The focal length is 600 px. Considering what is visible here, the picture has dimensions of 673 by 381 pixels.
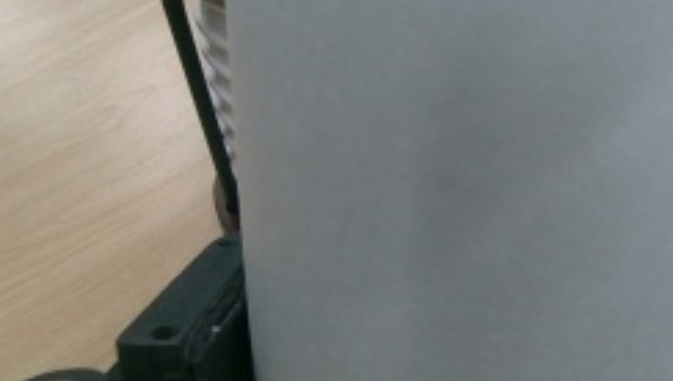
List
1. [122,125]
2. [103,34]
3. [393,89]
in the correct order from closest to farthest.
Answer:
[393,89] < [122,125] < [103,34]

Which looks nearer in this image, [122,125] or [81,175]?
[81,175]

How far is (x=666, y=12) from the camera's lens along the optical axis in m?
0.040

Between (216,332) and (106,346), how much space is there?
0.624 ft

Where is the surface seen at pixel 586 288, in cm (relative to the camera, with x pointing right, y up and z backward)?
(2.2, -0.9, -4.9)

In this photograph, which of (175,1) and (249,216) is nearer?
(249,216)

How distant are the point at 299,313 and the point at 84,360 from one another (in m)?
0.206

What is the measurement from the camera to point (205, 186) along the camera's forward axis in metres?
0.309

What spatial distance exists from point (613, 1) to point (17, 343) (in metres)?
0.260

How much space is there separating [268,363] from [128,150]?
0.281 m

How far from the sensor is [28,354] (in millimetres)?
243

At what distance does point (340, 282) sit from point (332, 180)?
1.0cm

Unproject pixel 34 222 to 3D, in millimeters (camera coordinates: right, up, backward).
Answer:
(-136, -15, -296)

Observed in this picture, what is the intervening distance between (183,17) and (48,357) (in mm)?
137

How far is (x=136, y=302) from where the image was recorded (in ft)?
0.848

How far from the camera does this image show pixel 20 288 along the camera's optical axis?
0.268 m

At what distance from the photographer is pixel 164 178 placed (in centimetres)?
31.5

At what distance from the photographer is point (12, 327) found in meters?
0.253

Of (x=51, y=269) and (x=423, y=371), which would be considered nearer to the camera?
(x=423, y=371)

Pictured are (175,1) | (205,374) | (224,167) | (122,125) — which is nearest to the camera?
(205,374)

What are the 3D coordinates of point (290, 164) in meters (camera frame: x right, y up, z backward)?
(-0.004, 0.002, -0.057)

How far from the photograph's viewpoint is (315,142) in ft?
0.178

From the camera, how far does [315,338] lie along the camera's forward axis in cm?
6.3
